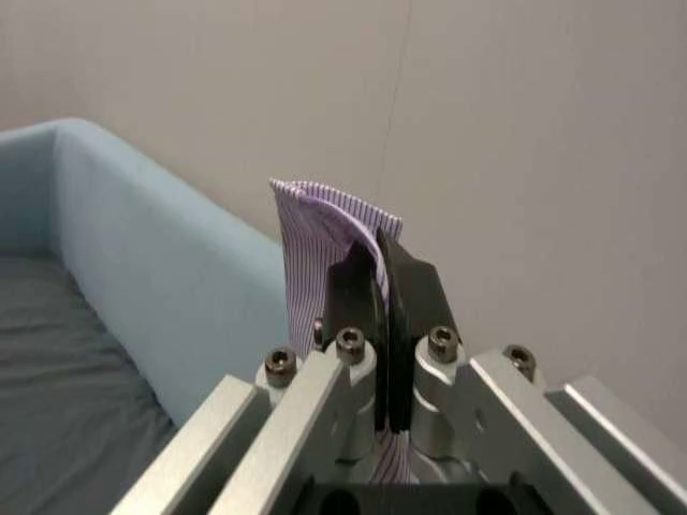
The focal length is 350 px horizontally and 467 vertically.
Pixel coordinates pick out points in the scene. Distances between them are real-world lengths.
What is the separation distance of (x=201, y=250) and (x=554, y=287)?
2.211ft

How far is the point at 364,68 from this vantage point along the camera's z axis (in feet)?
2.034

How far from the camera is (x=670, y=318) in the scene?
15.99 inches

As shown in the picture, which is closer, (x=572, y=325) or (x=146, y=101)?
(x=572, y=325)

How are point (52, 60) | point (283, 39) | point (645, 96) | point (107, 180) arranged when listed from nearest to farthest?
point (645, 96) < point (283, 39) < point (107, 180) < point (52, 60)

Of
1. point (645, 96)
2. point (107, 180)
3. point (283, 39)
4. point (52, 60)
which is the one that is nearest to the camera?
point (645, 96)

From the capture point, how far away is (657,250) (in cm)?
40.6

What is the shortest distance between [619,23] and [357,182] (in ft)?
1.310

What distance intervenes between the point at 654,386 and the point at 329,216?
0.504 meters

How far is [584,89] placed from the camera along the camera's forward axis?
431mm

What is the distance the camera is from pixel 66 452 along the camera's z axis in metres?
0.659

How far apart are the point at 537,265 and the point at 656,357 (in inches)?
5.94

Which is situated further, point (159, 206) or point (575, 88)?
point (159, 206)

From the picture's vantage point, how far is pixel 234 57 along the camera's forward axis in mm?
822

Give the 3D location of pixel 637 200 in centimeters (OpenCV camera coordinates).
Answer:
(35.6, -5.2, 41.2)

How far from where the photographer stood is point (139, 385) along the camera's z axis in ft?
2.853

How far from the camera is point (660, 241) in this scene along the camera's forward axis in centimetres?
40.4

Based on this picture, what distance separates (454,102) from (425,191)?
0.111m

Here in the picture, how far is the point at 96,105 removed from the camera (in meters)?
1.303

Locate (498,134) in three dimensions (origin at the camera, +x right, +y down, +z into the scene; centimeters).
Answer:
(22.8, -13.2, 49.7)

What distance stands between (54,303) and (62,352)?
0.221m

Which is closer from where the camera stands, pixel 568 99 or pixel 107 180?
pixel 568 99

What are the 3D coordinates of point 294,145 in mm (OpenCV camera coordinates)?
(-93, -179, 742)
